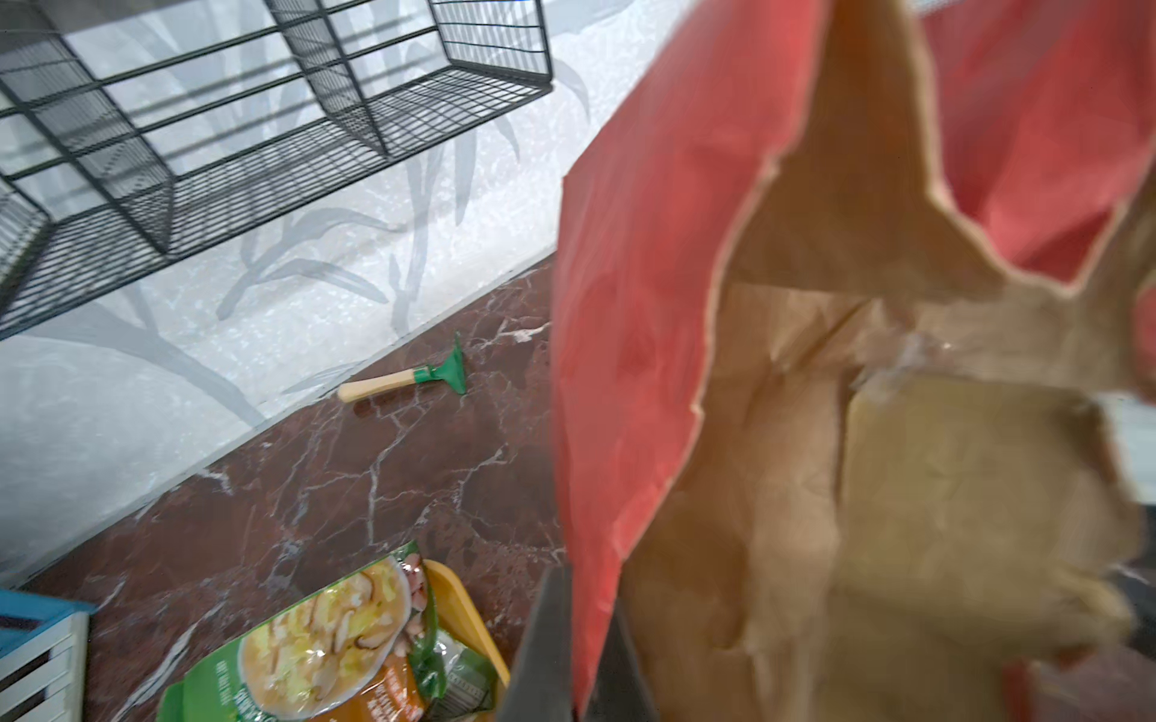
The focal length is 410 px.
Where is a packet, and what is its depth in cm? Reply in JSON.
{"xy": [355, 657], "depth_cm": 27.6}
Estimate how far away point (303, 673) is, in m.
0.26
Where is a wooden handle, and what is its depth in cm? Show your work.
Location: (359, 389)
Edges: (337, 395), (413, 376)
Size in pixels = sqrt((413 - 337)^2 + (395 - 376)^2) = 78 px
True size: about 8.9 cm
Depth = focal length * true size / size in pixels = 410 * 8.9 / 78 = 46.8 cm
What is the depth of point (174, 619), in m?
0.38
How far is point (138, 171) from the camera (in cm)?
33.0
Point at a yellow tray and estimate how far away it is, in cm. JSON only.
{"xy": [459, 618], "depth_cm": 31.6}
